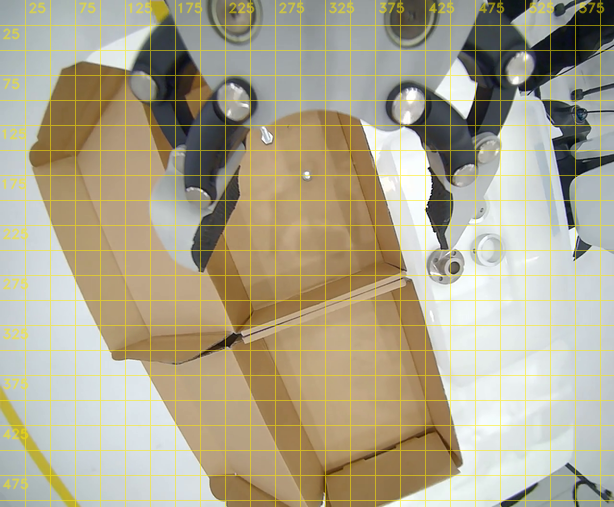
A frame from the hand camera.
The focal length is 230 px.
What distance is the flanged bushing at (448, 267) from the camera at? 13.2 inches
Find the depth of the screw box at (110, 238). 13.0 inches
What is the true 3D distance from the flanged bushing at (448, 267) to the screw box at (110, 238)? 20.0 inches
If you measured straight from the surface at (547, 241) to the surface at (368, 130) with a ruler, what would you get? 10.9 inches
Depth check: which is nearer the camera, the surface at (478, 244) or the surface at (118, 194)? the surface at (118, 194)
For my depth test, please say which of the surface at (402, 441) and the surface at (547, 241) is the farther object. the surface at (402, 441)
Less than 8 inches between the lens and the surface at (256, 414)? no
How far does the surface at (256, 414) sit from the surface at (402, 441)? 10.4 inches
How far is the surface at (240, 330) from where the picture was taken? 10.8 inches
